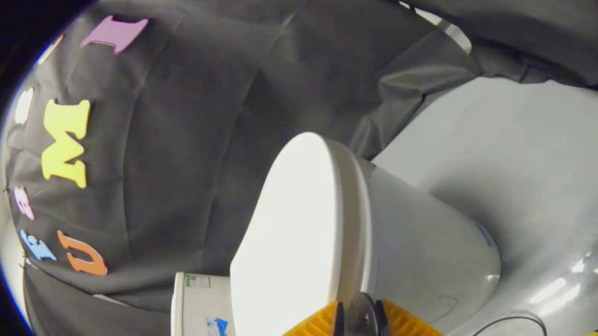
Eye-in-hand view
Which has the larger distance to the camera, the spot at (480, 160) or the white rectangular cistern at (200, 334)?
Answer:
Farther: the spot at (480, 160)
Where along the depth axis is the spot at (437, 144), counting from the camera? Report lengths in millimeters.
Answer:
652 mm from the camera.
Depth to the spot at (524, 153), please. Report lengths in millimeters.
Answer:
It's 377 mm away.
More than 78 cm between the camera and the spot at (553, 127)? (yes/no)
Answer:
No
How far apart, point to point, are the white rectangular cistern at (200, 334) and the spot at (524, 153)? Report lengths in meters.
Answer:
Around 0.857 m, point to point.
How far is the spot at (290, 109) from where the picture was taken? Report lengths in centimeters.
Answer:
About 91.8 cm from the camera.
